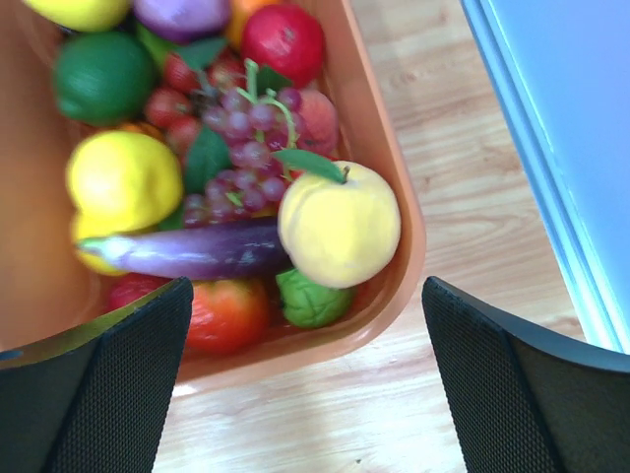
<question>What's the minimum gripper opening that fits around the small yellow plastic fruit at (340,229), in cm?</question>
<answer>7.2</answer>
